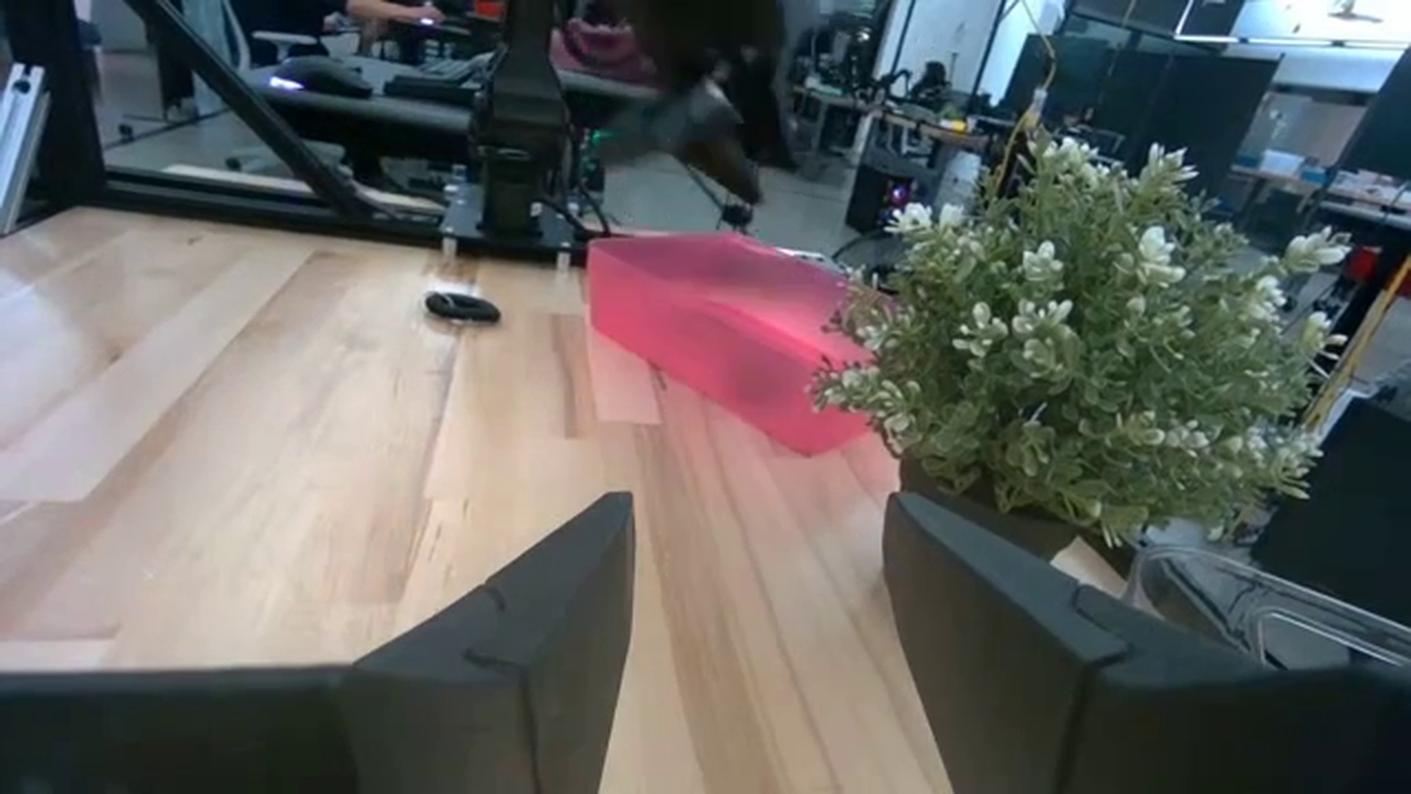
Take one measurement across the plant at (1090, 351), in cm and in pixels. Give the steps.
True span ≈ 14.4 cm
Edge pixels: (1032, 508), (1166, 150)
Apparent span = √((1166 − 1032)² + (508 − 150)²) = 382 px
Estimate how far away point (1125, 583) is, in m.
0.408
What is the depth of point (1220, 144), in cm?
399.9
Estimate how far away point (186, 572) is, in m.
0.286
